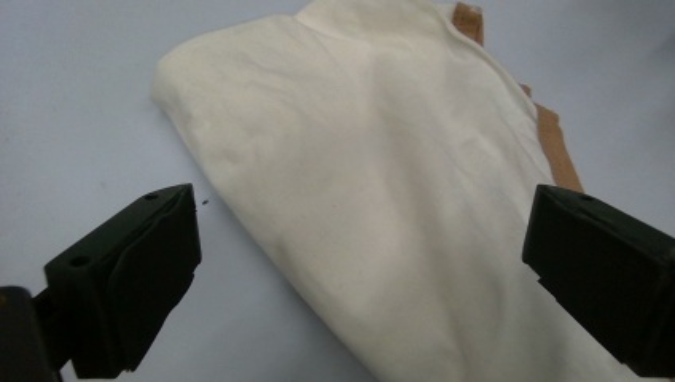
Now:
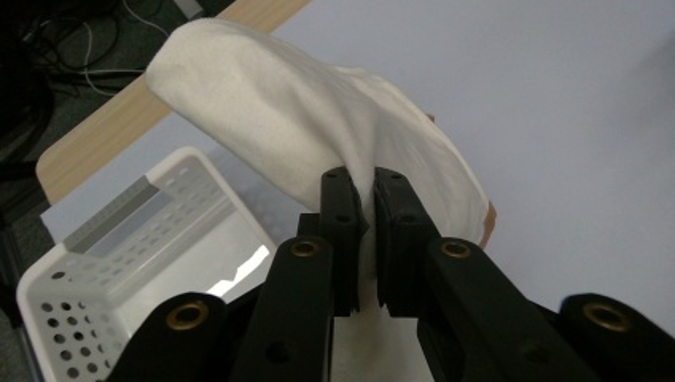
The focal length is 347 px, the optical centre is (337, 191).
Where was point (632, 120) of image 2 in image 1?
[576, 64]
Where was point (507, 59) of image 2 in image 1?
out of view
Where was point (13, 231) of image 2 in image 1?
out of view
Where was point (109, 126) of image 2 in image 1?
out of view
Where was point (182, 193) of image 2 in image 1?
out of view
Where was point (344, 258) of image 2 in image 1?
on the gripper
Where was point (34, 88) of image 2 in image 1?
out of view
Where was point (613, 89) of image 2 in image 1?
[549, 23]
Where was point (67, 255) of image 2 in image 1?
out of view
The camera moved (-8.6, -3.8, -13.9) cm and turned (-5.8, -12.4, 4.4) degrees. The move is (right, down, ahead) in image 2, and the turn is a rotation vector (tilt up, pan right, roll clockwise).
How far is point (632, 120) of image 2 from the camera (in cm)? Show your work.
Same point in image 1: (576, 64)
Lens distortion: small
Without the rotation = (576, 64) rotated by (5.8, 12.4, -4.4) degrees = (711, -36)
Disparity in y = -36 - 120 = -156 px
Pixels from centre = -36 - 191 = -227 px
Depth = (focal length · move down - pixels from centre · move ahead) / disparity = (347 · (-3.8) - (-227) · (-13.9)) / (-156) = (-1318.6 - 3155.3) / (-156) = -4473.9 / (-156) = 28.7 cm
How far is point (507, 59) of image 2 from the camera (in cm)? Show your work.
Same point in image 1: out of view, so can't triangulate
Depth ≈ 32.2 cm
